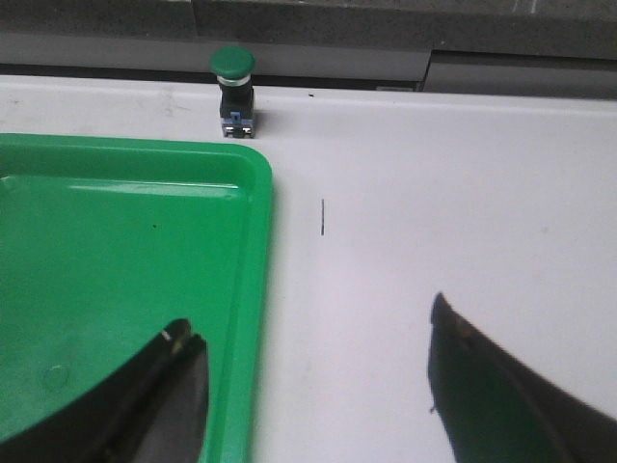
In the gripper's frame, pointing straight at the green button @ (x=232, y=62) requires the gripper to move up.
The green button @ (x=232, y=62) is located 13.0 inches from the end effector's fingertips.
